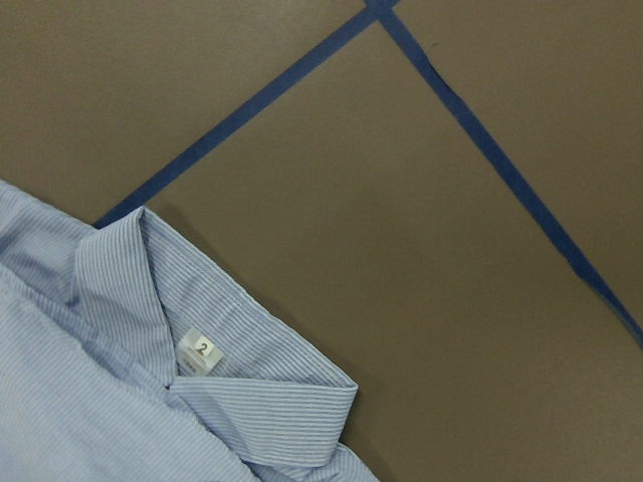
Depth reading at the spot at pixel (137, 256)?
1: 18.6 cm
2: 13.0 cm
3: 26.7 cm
3: 26.7 cm
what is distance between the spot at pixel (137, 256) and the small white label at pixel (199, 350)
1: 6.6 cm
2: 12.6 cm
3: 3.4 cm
1: 6.6 cm
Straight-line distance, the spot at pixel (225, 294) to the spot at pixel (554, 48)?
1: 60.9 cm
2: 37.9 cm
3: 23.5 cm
3: 23.5 cm
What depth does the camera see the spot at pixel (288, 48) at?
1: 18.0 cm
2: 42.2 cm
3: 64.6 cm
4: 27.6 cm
4: 27.6 cm
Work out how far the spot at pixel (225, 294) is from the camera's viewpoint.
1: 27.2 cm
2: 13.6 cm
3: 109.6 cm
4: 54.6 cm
1: 27.2 cm
